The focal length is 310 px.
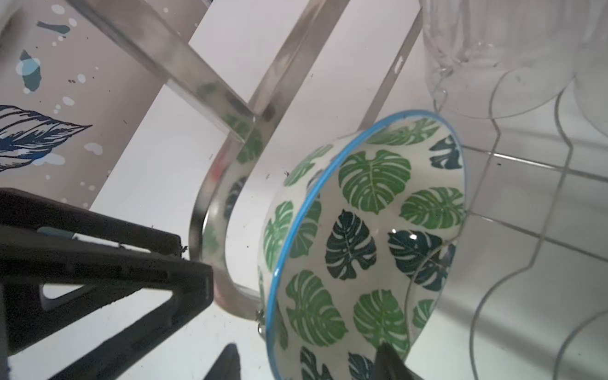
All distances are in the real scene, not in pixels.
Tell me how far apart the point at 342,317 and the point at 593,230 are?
155mm

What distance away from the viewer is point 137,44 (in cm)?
9.2

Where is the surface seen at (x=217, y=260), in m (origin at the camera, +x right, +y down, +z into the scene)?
(-0.037, 0.029, 0.136)

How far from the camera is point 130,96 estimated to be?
1.772ft

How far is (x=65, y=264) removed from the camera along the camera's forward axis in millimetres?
87

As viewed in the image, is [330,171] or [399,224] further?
[399,224]

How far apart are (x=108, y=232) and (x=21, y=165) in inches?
17.64

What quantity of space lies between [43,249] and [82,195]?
533 millimetres

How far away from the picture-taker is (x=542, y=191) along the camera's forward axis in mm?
198

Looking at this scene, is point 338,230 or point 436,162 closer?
point 436,162

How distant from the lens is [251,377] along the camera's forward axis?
0.25 meters

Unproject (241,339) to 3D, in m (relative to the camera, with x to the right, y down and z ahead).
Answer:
(-0.053, 0.119, 0.268)

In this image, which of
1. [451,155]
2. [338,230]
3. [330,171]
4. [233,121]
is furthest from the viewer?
[338,230]

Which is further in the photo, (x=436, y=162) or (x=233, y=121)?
(x=436, y=162)

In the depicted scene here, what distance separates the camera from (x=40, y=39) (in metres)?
0.43

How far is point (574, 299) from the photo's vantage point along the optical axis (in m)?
0.17

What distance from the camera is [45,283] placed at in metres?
0.09

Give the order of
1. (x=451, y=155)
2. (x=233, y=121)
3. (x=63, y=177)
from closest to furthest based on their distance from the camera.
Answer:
(x=233, y=121) → (x=451, y=155) → (x=63, y=177)

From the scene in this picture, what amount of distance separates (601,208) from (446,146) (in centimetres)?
12.0

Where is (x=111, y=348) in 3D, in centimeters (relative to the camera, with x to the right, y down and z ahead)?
(-6.3, 4.8, 10.3)

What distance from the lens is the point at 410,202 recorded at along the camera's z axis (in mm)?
172

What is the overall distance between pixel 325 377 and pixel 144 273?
87 millimetres

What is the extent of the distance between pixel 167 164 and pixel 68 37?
0.24m
